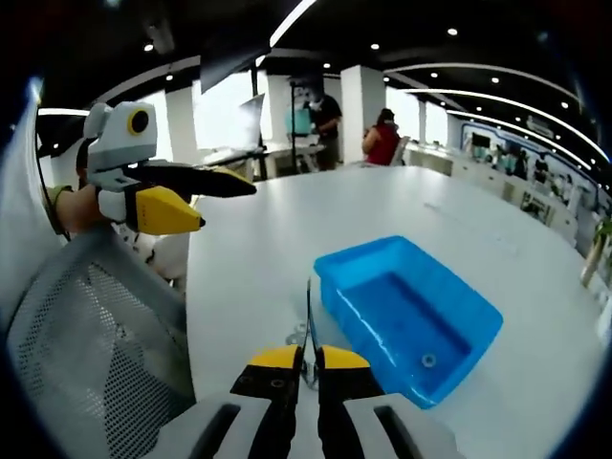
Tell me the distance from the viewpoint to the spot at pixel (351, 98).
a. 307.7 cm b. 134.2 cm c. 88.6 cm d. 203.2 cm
a
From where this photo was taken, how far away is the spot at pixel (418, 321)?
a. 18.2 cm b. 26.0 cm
a
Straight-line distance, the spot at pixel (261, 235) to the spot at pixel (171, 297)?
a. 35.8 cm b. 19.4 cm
b
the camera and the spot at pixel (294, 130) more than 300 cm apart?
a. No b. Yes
a
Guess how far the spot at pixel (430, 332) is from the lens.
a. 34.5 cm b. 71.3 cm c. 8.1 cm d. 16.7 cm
d
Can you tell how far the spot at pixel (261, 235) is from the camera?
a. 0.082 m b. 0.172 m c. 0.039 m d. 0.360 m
d
